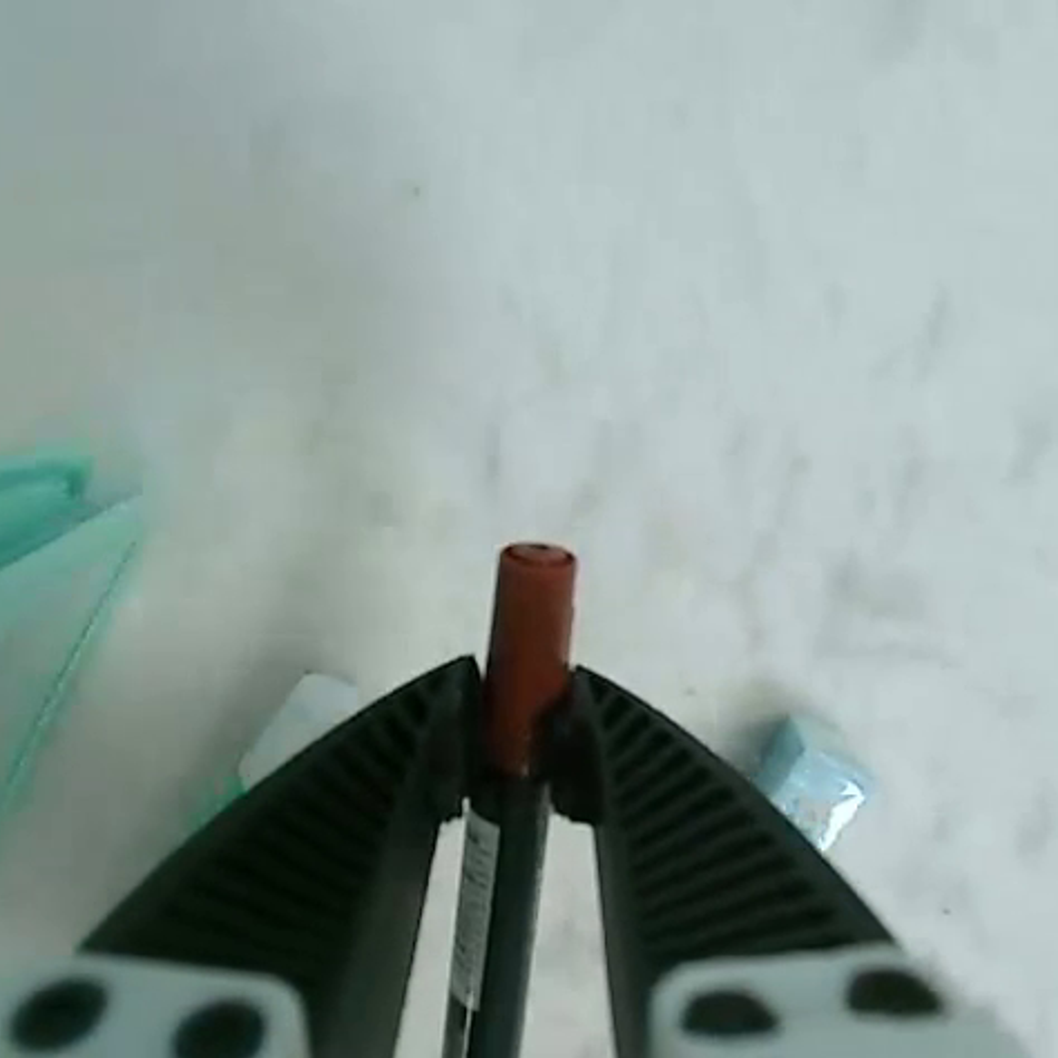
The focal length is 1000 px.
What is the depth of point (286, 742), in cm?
19.1
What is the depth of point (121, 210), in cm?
17.4
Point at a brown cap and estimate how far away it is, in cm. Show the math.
Position in the image: (532, 606)
Edge pixels: (519, 773), (537, 544)
Size in the image = √((537 - 519)² + (773 - 544)²) = 230 px
Physical size ≈ 3.0 cm
Depth = focal length × physical size / size in the image = 1000 × 3.0 / 230 = 13.0 cm
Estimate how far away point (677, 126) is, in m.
0.17
